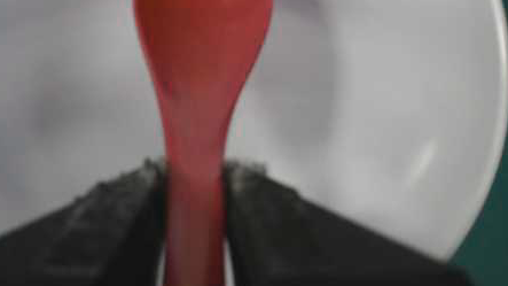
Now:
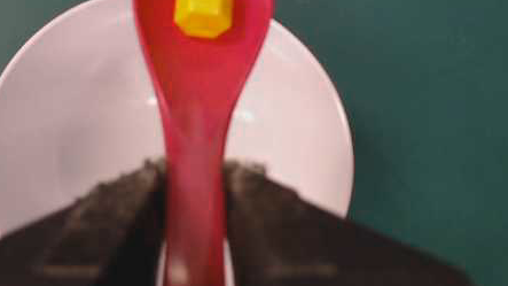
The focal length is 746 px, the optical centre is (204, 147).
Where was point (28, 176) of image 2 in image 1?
[3, 122]
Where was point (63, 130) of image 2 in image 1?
[51, 37]
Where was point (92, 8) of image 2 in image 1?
out of view
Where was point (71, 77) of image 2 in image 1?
out of view
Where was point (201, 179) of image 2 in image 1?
moved
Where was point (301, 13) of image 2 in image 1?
out of view
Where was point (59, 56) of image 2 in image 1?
out of view
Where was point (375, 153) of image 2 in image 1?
out of view
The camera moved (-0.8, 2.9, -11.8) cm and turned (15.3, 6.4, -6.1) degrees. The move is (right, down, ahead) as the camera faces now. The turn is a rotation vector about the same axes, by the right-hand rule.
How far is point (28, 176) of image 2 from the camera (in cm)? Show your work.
In image 1: (3, 122)
Lens distortion: small
With the camera's turn undone = (3, 122) rotated by (-15.3, -6.4, 6.1) degrees = (-103, 300)
Disparity in x = -103 − 28 = -131 px
Pixels from centre = -103 − 204 = -307 px
Depth = (focal length × move right − pixels from centre × move ahead) / disparity = (746 × (-0.8) − (-307) × (-11.8)) / (-131) = (-596.8 − 3622.6) / (-131) = -4219.4 / (-131) = 32.2 cm
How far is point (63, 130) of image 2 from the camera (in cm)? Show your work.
In image 1: (51, 37)
Lens distortion: small
With the camera's turn undone = (51, 37) rotated by (-15.3, -6.4, 6.1) degrees = (-35, 216)
Disparity in x = -35 − 63 = -98 px
Pixels from centre = -35 − 204 = -239 px
Depth = (focal length × move right − pixels from centre × move ahead) / disparity = (746 × (-0.8) − (-239) × (-11.8)) / (-98) = (-596.8 − 2820.2) / (-98) = -3417 / (-98) = 34.9 cm
